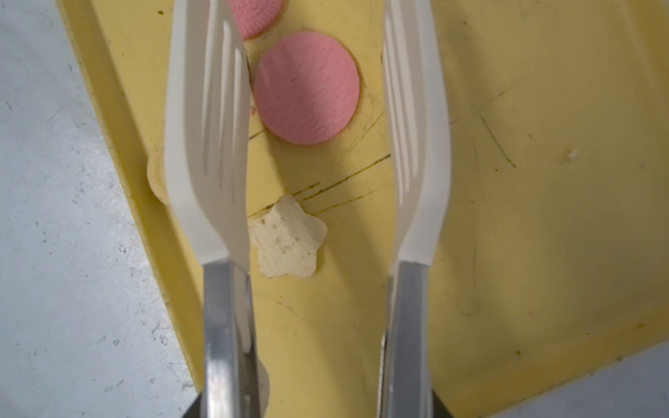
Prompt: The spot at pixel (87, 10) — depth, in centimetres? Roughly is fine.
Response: 14cm

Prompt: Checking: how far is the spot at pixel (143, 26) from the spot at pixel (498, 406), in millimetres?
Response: 202mm

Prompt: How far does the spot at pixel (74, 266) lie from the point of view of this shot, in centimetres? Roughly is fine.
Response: 15cm

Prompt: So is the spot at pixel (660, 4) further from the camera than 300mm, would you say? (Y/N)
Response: N

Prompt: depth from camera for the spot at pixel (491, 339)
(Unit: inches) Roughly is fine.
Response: 6in

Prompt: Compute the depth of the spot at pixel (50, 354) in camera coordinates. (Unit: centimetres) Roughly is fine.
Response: 15cm

